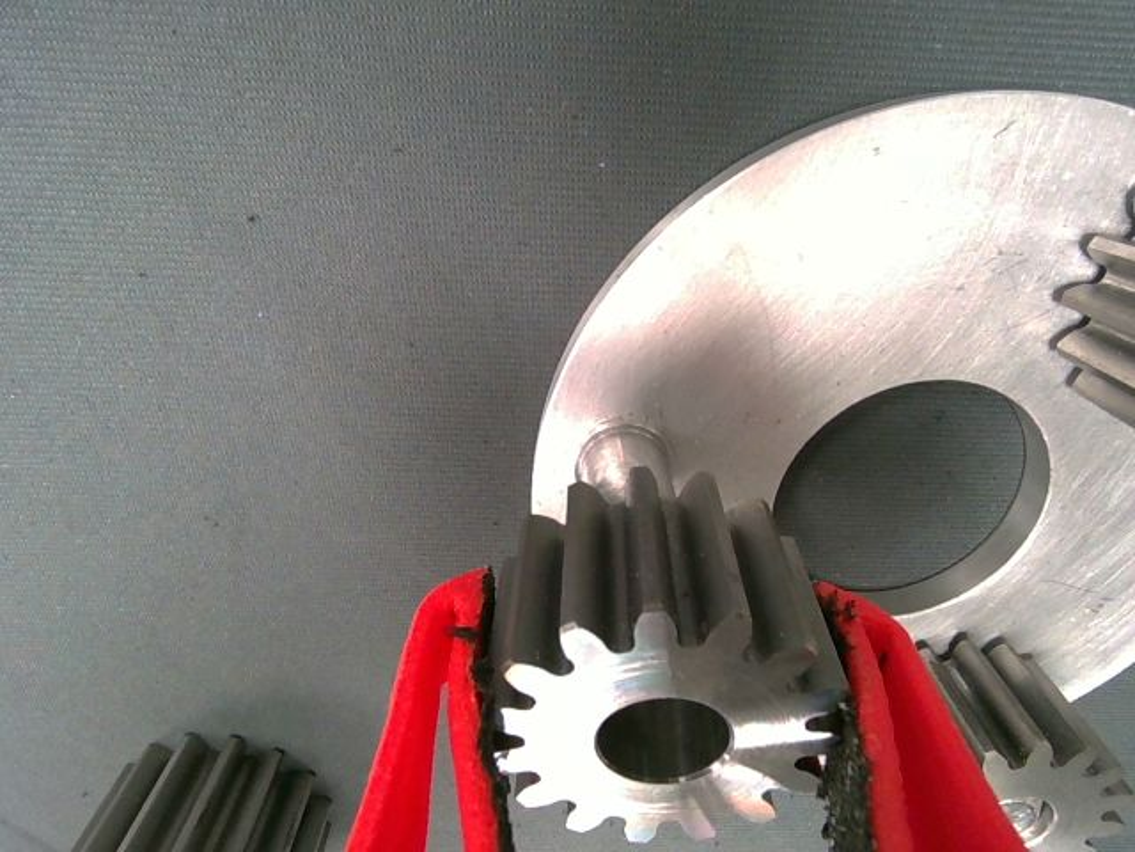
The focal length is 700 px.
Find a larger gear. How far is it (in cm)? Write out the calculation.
Position in the image: (667, 664)
Edge pixels: (495, 659), (832, 648)
Size in the image = √((832 − 495)² + (659 − 648)²) = 337 px
Actual size ≈ 3.8 cm
Depth = focal length × actual size / size in the image = 700 × 3.8 / 337 = 7.9 cm
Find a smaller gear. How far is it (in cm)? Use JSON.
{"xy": [1057, 781], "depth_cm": 12.2}
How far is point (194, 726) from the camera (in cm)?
15.4
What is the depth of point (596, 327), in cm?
11.0
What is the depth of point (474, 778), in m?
0.072
